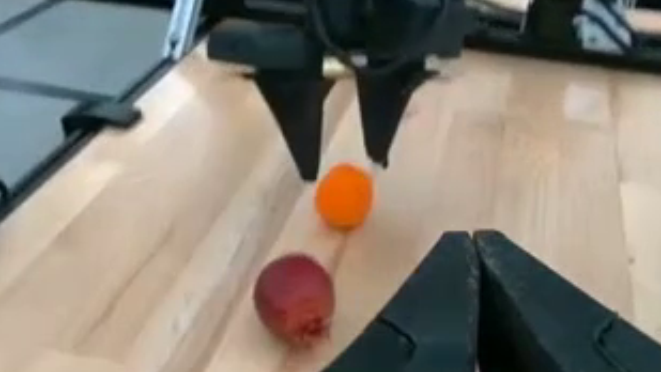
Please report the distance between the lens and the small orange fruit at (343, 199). 18.2 in
